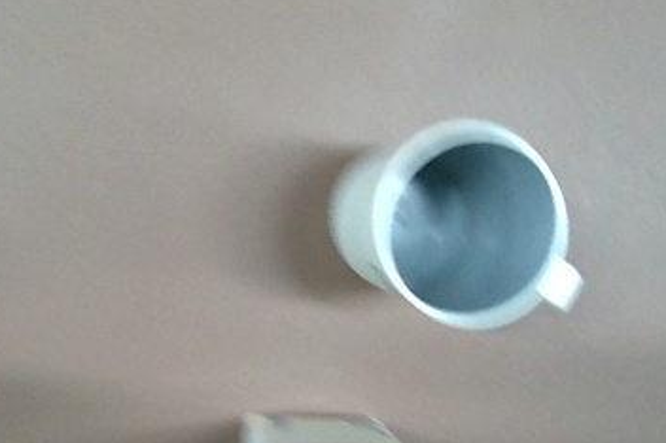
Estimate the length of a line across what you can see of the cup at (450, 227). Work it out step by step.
Real span ≈ 8.5 cm
Edges: (426, 128), (476, 329)
Span in pixels = √((476 - 426)² + (329 - 128)²) = 207 px
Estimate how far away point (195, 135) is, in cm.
37.0
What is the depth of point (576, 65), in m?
0.397
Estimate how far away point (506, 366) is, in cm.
41.3
